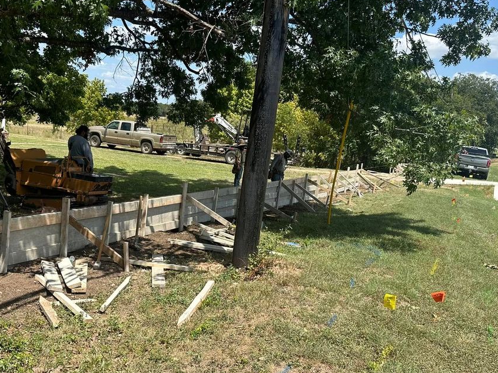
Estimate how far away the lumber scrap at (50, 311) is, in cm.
531.6
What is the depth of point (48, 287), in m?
6.031
